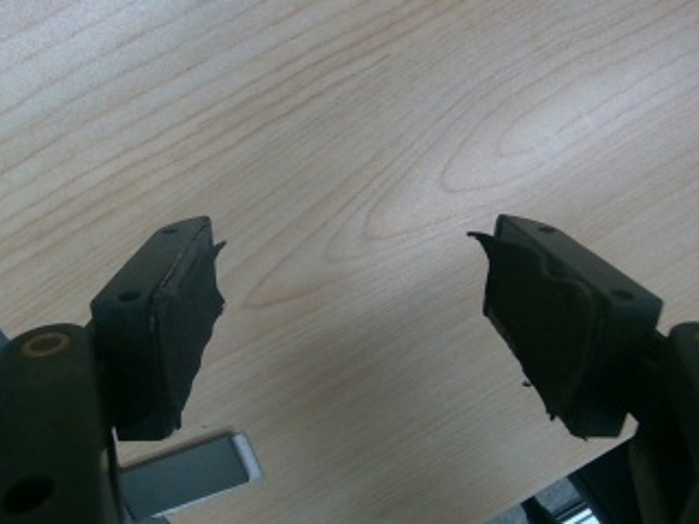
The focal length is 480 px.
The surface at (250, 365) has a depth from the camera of 164 mm.
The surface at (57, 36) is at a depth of 131 mm.
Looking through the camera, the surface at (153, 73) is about 138 mm away.
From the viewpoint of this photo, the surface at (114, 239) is 146 mm away.
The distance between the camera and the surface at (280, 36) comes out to 142 mm.
